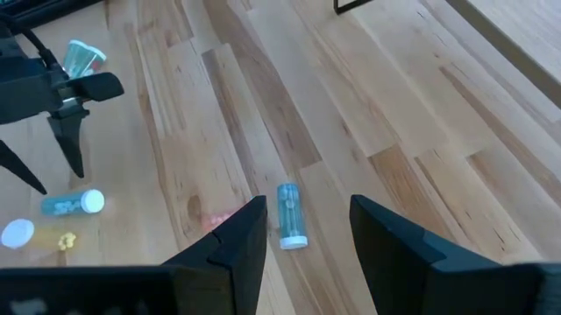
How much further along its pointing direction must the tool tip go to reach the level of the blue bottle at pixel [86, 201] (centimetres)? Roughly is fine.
around 18 centimetres
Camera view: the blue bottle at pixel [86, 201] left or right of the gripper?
left
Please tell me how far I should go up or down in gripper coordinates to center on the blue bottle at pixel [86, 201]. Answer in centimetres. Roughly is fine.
down by 10 centimetres
